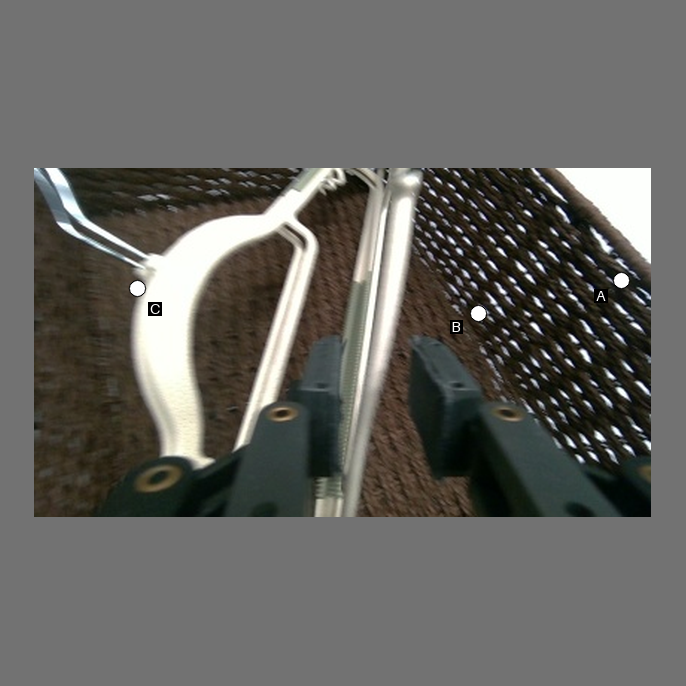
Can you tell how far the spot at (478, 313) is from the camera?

9.6 inches.

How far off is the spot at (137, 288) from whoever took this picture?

8.9 inches.

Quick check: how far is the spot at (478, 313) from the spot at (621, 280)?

3.8 inches.

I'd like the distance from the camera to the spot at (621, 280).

6.0 inches.

